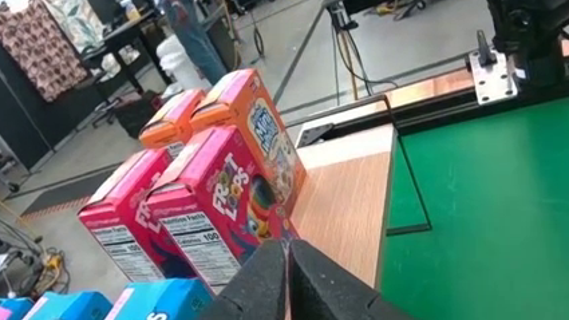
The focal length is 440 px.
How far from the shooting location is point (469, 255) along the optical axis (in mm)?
471

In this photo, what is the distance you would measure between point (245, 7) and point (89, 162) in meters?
2.803

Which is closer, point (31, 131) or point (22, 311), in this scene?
point (22, 311)

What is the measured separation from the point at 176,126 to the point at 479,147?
43.5 centimetres

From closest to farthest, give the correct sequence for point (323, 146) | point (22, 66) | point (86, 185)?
point (323, 146)
point (86, 185)
point (22, 66)

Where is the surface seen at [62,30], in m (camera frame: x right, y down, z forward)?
(-2.616, -1.531, 4.942)

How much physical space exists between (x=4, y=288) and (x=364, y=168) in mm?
3106

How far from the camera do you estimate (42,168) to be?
4923 mm

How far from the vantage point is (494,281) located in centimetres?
43.3

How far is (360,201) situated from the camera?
0.373m

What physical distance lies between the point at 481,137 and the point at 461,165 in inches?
2.57

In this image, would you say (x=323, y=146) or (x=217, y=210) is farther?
(x=323, y=146)

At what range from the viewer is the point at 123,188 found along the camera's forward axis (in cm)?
29.2

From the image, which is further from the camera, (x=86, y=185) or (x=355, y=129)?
(x=86, y=185)

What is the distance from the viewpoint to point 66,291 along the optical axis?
246.5cm

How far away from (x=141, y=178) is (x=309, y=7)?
5.220 meters

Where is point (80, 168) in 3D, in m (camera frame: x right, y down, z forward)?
(-2.113, 0.080, 4.325)

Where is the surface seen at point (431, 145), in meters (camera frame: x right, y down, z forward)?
(0.216, -0.021, 0.665)

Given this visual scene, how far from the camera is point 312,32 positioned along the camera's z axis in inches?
179.79

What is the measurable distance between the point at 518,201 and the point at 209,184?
397 mm

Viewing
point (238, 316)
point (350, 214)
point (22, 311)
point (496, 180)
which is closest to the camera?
point (238, 316)

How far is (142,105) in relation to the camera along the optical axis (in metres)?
3.907

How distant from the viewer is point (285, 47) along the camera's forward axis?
14.858 feet
